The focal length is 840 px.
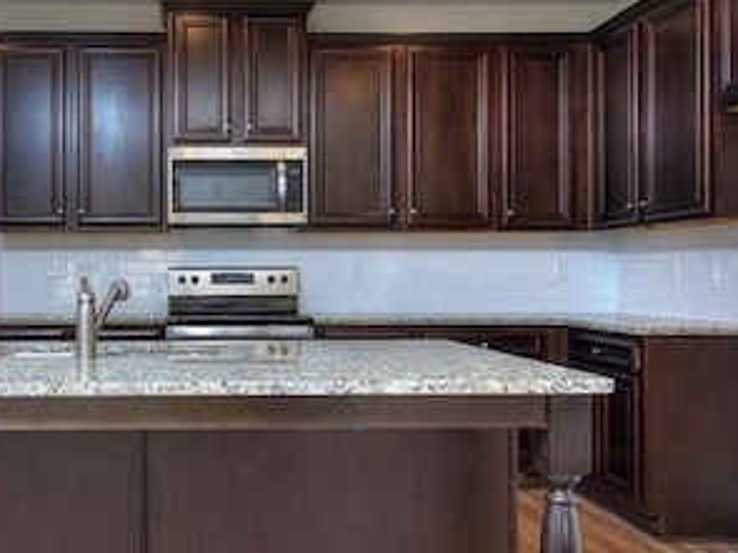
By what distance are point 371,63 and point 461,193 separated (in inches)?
32.8

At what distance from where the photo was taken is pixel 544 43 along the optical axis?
4.73 metres

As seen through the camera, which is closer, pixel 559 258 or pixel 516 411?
pixel 516 411

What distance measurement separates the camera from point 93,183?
13.8ft

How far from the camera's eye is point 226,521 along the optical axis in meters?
2.08

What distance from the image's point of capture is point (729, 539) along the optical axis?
380 centimetres

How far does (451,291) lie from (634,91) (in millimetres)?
1392

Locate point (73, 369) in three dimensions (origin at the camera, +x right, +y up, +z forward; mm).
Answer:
(-670, -211, 1835)

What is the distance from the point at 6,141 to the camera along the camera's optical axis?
4119 mm

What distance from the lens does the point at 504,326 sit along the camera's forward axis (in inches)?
173

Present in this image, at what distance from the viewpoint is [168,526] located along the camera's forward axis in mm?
2044

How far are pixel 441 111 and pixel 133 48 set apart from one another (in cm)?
165

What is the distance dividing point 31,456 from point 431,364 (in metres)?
1.01

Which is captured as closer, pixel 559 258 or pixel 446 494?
pixel 446 494

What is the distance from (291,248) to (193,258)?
55cm

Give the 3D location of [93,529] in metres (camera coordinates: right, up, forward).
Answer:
(-0.68, -0.63, 2.01)

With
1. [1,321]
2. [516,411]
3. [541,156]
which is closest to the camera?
[516,411]

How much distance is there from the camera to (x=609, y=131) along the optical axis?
4621 millimetres

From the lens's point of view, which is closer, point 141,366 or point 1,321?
point 141,366

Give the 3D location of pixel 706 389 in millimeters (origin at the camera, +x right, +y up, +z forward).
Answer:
(1359, -470, 3815)

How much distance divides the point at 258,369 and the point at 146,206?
8.43 feet

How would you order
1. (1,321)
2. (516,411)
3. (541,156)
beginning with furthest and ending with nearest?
1. (541,156)
2. (1,321)
3. (516,411)

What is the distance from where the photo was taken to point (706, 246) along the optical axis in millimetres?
4391
